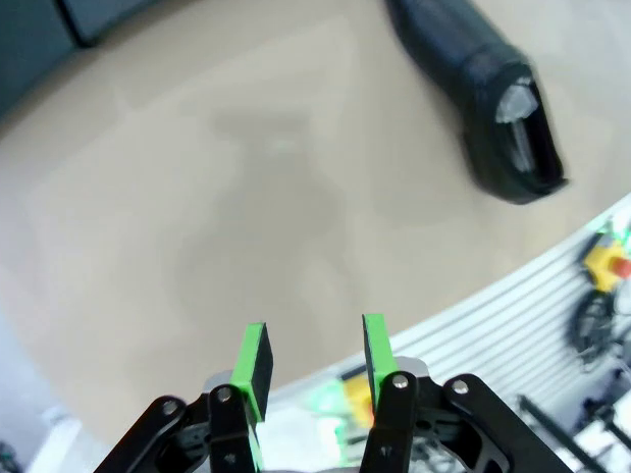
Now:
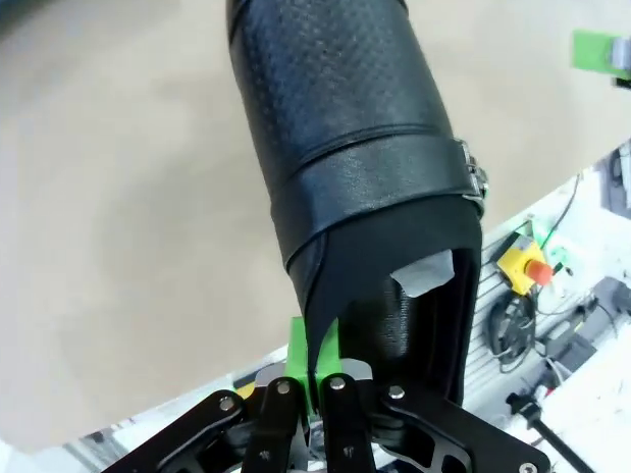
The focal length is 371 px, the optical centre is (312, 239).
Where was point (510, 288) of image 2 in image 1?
[594, 287]
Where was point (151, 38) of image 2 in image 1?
[310, 29]
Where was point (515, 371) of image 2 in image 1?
[594, 372]
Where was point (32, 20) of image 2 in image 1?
[186, 2]
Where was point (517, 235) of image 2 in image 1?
[600, 235]
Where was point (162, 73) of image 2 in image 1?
[322, 61]
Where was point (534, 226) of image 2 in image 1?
[614, 227]
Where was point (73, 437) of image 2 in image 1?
hidden
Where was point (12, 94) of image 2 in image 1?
[166, 68]
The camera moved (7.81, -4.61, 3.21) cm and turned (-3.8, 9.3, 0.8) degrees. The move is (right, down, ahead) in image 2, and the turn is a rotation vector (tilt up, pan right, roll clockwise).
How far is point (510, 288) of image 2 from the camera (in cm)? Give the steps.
Match in image 1: (594, 287)
Lens distortion: too large to triangulate
Depth by eye ≈ 64.0 cm
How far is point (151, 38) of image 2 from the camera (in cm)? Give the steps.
Match in image 1: (310, 29)
Lens distortion: too large to triangulate
Depth by eye ≈ 24.8 cm
